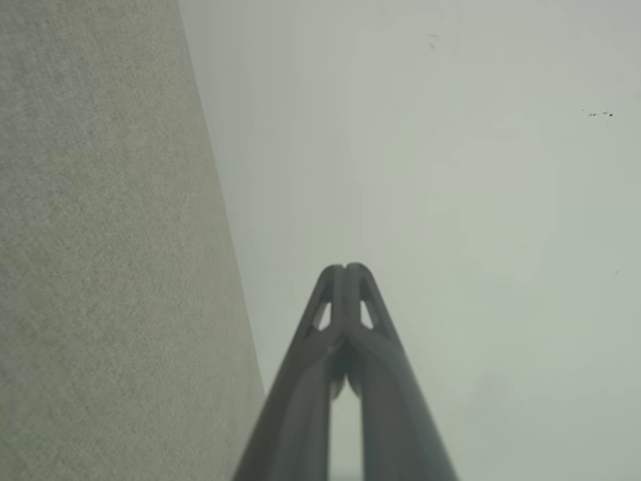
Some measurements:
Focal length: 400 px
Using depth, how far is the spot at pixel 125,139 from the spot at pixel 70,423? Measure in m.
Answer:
approx. 0.145 m
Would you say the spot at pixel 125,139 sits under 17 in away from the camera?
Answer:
yes
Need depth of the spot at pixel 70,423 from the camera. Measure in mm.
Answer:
approx. 192 mm
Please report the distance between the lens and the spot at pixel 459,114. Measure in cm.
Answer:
approx. 53.6 cm
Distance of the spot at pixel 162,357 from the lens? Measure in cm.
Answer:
approx. 27.0 cm
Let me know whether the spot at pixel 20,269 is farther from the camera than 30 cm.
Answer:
no
